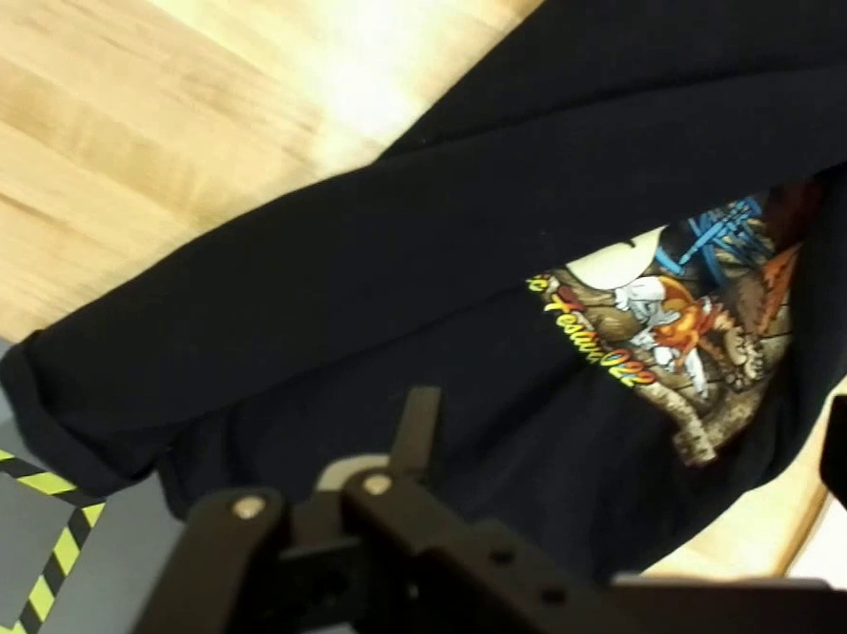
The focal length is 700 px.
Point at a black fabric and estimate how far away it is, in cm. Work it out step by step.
Position in the image: (643, 110)
Edges: (461, 82), (732, 501)
Apparent size = sqrt((732 - 461)^2 + (501 - 82)^2) = 499 px
Physical size: about 22.9 cm
Depth = focal length * physical size / apparent size = 700 * 22.9 / 499 = 32.1 cm
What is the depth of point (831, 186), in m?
0.310
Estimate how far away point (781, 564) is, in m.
0.412
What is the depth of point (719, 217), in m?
0.332
